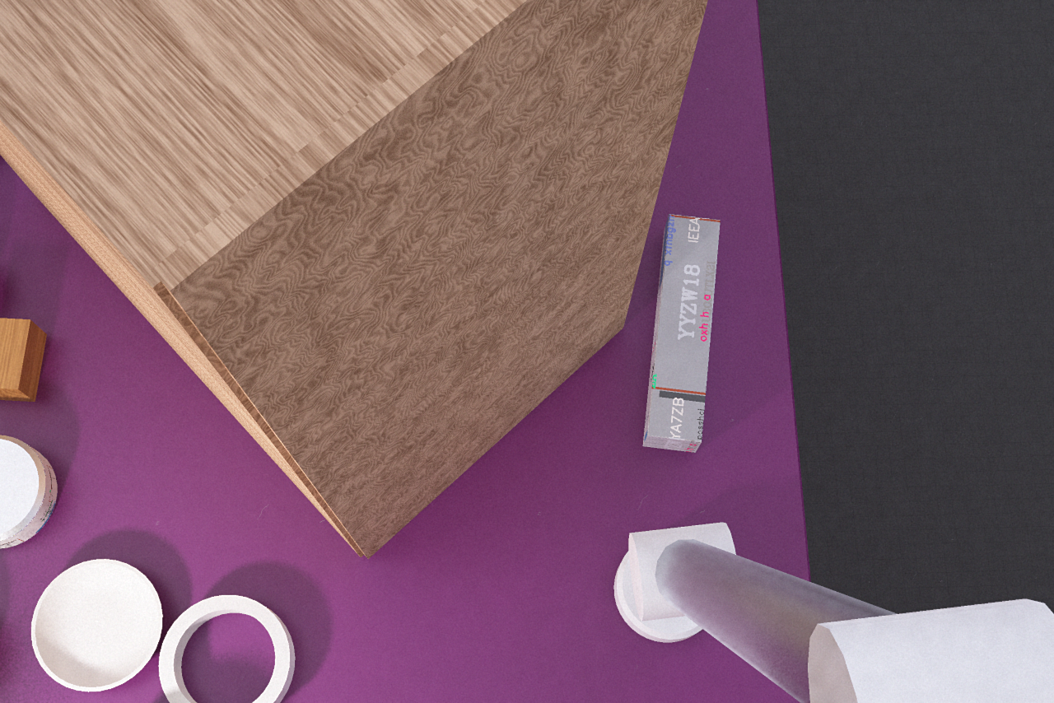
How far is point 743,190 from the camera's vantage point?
1.112 metres

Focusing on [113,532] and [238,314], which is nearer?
[238,314]

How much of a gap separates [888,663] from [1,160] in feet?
3.152

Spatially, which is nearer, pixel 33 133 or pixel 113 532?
pixel 33 133

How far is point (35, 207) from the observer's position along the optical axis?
110.0 centimetres

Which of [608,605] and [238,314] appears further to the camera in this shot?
[608,605]

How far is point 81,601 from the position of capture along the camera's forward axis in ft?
3.274

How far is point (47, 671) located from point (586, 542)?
419 mm

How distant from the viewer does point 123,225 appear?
43.5 cm

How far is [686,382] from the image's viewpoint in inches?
40.18

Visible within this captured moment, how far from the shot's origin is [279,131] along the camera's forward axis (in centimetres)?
44.6

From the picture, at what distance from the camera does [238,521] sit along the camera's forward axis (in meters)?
1.022

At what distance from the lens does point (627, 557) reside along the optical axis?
0.983 metres

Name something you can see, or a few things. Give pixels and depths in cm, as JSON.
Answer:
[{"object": "box", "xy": [682, 334], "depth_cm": 103.2}]

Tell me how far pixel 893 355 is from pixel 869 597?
366 millimetres

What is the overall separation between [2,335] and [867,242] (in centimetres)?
136.0

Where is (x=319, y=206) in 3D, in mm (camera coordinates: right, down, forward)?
(-75, -52, 463)

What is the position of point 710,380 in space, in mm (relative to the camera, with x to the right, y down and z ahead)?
(151, 24, 1061)
